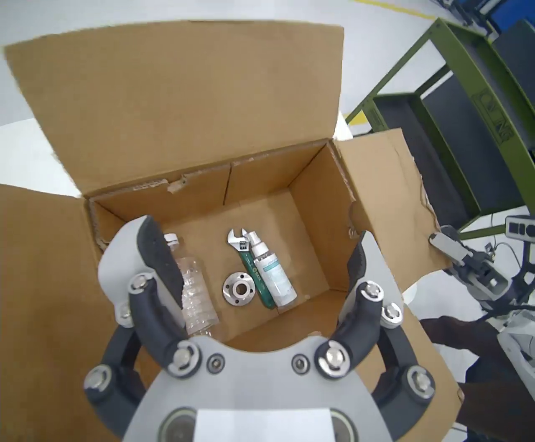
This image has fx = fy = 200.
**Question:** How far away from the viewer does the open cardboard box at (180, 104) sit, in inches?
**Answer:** 7 inches or so.

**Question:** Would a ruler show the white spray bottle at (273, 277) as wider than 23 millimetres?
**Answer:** Yes.

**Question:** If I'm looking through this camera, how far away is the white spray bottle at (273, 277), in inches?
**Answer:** It's 13 inches away.

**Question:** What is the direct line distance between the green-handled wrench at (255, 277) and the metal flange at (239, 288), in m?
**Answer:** It's about 0.03 metres.

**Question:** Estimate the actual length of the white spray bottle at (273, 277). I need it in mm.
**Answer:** close to 135 millimetres

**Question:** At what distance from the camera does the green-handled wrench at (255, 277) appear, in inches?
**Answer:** Looks like 14 inches.

